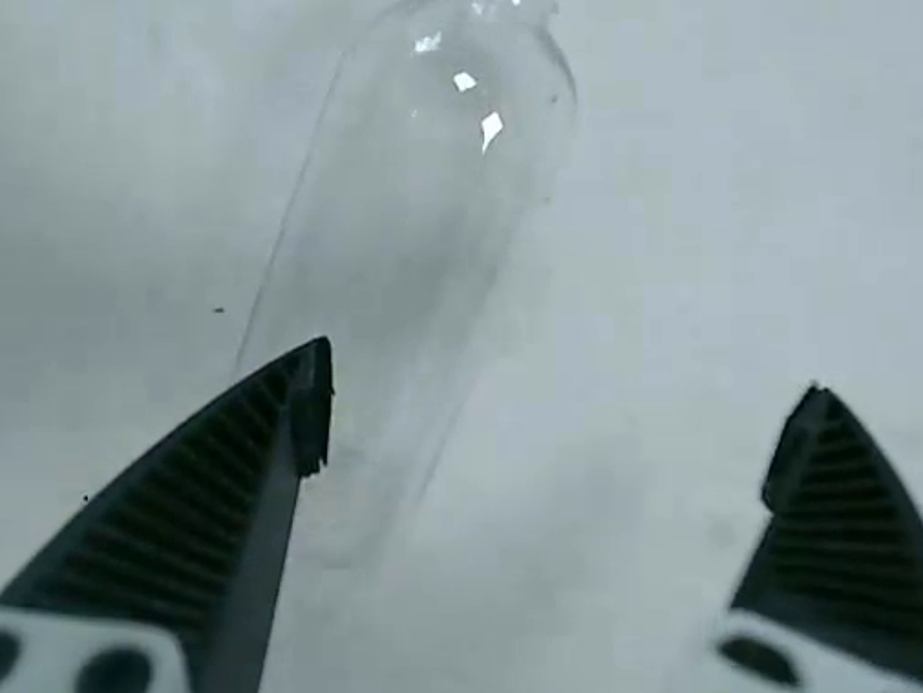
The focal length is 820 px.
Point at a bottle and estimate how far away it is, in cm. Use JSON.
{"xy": [446, 121], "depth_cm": 16.9}
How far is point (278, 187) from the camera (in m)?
0.171
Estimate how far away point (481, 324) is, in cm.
17.9
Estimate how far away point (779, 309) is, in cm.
18.0
